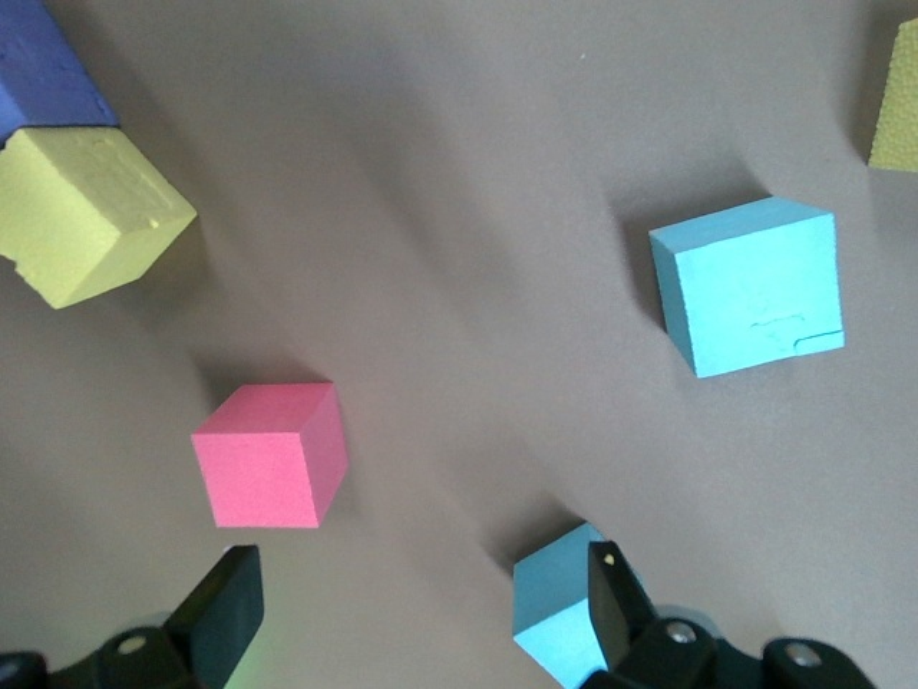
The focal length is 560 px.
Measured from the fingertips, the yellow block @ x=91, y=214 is 209 millimeters away.
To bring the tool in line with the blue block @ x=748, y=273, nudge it right.
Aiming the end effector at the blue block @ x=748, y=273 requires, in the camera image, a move up.
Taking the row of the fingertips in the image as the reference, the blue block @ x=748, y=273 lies above it.
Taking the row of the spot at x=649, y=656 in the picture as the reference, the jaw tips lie above it.
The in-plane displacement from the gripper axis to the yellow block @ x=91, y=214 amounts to 152 millimeters left and 108 millimeters up.
